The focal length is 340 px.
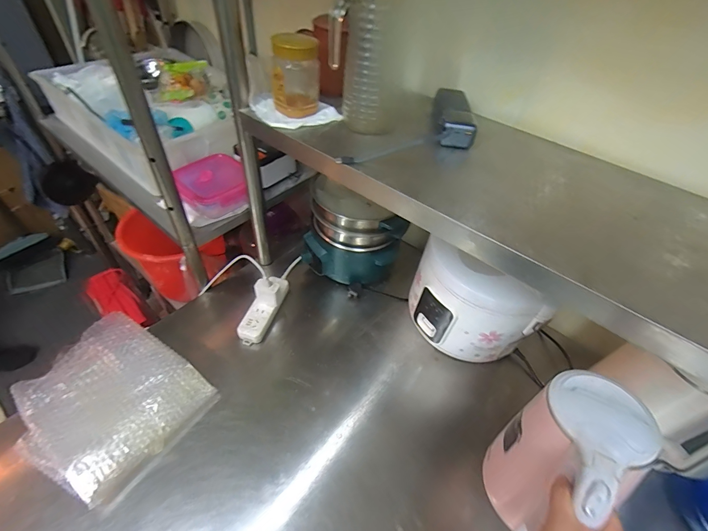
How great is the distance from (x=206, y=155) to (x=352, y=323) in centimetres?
54.0

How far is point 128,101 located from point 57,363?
19.74 inches

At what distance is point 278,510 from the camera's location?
1.783 feet

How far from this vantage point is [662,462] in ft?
1.848

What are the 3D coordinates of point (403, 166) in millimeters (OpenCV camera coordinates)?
(74, -148, 513)

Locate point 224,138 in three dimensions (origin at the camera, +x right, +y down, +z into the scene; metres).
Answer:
(-0.309, -0.302, 0.813)

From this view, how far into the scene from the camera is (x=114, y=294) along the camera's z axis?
1.312 m

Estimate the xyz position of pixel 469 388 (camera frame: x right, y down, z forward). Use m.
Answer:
(0.250, 0.266, 0.739)

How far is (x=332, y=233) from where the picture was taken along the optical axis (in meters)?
0.802

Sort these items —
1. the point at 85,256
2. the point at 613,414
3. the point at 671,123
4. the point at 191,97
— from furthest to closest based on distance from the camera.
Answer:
1. the point at 85,256
2. the point at 191,97
3. the point at 671,123
4. the point at 613,414

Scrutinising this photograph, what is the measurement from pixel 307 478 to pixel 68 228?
6.657 ft

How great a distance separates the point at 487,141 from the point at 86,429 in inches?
32.00

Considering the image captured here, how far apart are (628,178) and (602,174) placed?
0.152ft

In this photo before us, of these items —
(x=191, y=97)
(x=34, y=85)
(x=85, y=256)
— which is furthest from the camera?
(x=85, y=256)

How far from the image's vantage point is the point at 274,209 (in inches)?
40.69

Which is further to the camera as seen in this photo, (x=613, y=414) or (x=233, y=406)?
(x=233, y=406)

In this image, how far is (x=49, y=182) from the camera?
113.0 cm

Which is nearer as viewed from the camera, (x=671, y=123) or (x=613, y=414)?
(x=613, y=414)

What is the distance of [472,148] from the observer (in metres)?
0.554

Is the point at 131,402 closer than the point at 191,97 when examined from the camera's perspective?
Yes

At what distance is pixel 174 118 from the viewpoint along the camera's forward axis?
33.27 inches

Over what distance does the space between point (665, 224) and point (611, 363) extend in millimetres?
314

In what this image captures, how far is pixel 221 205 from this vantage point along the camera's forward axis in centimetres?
74.9
